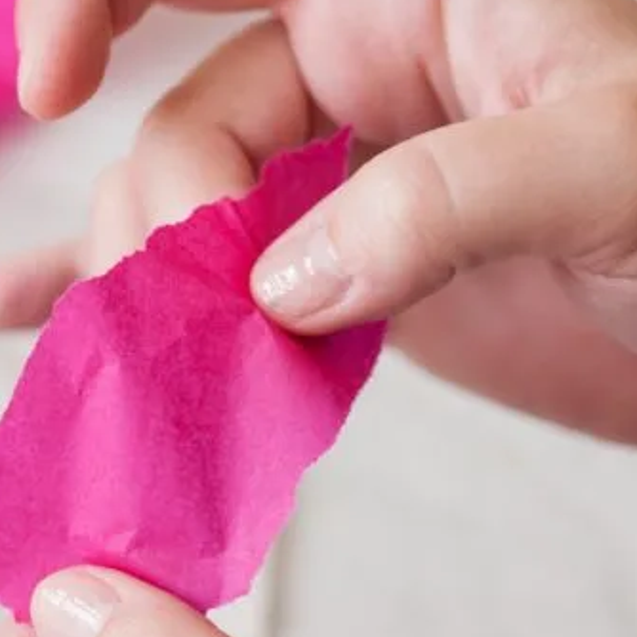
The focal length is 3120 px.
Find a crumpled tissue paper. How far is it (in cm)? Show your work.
Position in the image: (164, 412)
Edge pixels: (8, 607), (348, 134)
Size in the image = √((348 − 8)² + (607 − 134)²) = 583 px
Physical size ≈ 8.0 cm
Depth = focal length × physical size / size in the image = 3120 × 8.0 / 583 = 42.8 cm
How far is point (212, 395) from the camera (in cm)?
42.8
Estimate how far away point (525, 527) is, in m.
0.59
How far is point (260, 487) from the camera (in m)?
0.43
